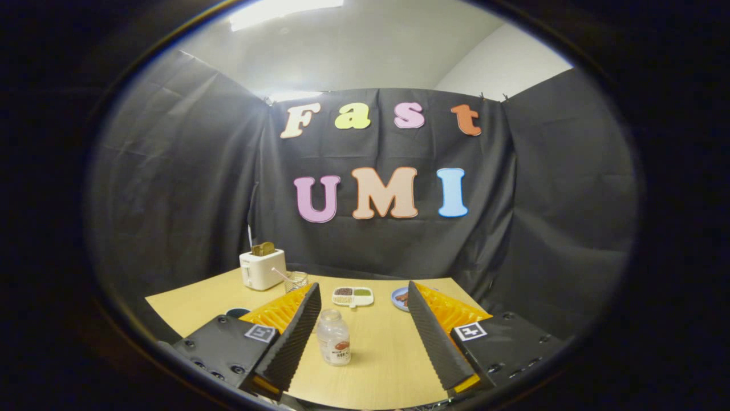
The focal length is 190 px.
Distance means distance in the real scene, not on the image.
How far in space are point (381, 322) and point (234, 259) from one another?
1104mm

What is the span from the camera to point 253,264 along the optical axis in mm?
634

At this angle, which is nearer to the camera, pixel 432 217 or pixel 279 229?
pixel 432 217

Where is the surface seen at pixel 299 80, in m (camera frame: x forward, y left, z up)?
(1.160, 0.619, 1.350)

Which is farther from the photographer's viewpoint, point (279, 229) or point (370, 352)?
point (279, 229)

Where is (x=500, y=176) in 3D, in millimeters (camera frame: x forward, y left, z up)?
(883, -767, 243)

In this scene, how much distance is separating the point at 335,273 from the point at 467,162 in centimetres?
110.5

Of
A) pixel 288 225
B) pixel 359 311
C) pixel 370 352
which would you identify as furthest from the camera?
pixel 288 225

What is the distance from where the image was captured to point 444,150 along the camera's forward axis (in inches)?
39.86

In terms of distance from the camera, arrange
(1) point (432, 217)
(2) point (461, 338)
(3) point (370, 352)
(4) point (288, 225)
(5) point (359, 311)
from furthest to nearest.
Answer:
(4) point (288, 225), (1) point (432, 217), (5) point (359, 311), (3) point (370, 352), (2) point (461, 338)

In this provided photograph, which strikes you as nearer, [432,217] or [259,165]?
[432,217]

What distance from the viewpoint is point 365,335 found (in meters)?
0.432

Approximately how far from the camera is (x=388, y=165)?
1061 millimetres

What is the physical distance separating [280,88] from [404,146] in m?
1.370

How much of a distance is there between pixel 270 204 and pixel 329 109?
0.916 meters

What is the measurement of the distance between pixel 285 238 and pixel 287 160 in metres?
0.630

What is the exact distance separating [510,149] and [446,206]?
641 mm

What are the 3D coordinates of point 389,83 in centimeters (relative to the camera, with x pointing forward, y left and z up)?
(125.6, -17.4, 130.6)

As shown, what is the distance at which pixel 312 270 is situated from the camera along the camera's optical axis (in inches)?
43.77

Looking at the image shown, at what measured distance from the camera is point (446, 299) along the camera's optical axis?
10.9 cm

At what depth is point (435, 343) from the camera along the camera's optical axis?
7.1 centimetres

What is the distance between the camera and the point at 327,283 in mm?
777

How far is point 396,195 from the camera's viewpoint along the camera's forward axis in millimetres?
1029
